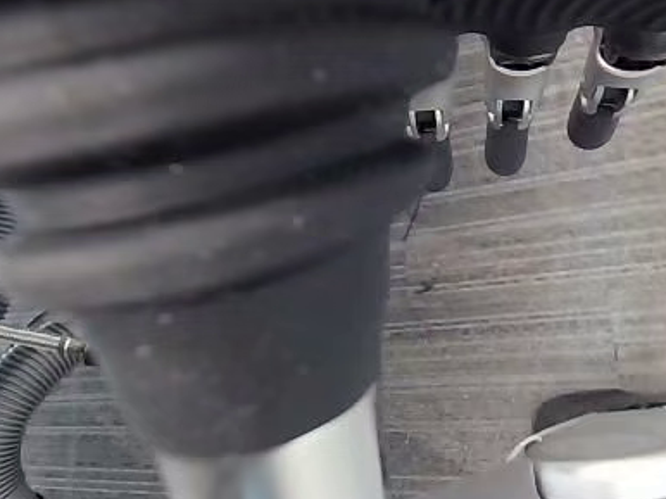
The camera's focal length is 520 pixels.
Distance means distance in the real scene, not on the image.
Straight-line distance, the spot at (264, 166) to the spot at (618, 204): 56.0 cm.
Relative to the camera, the spot at (620, 144) sits at a depth of 52.6 cm.
Between the spot at (478, 335) and the spot at (264, 166), the more distant from the lens is the spot at (478, 335).
The Euclidean distance from the spot at (199, 391) to the spot at (556, 147) measures 57.3 cm.
The additional distance from the camera to the spot at (618, 204), beyond the spot at (199, 391), is 45.3 cm.
From the lens, the spot at (521, 289) is about 56.3 cm away.
The camera's distance to the spot at (556, 147) comes out to 55.8 cm.
Straight-line distance, the spot at (478, 335) to the spot at (521, 289): 7.2 cm.
